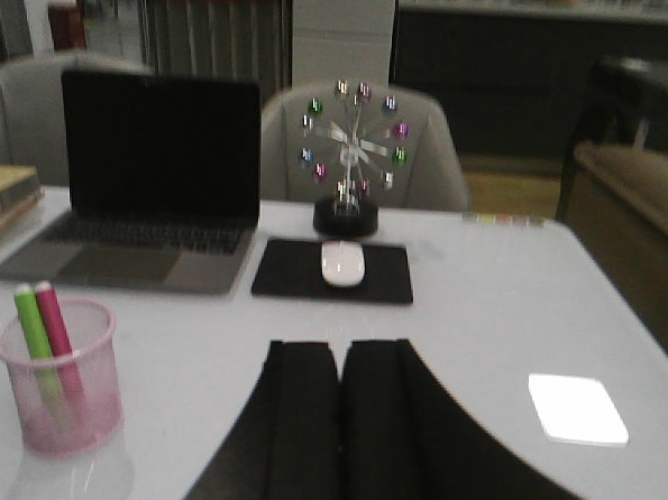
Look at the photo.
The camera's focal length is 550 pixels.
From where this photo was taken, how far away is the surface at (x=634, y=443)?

approx. 51 centimetres

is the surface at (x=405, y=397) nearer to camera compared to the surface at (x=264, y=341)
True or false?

true

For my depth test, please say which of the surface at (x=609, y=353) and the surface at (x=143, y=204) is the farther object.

the surface at (x=143, y=204)

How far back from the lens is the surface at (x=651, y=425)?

approx. 53 centimetres

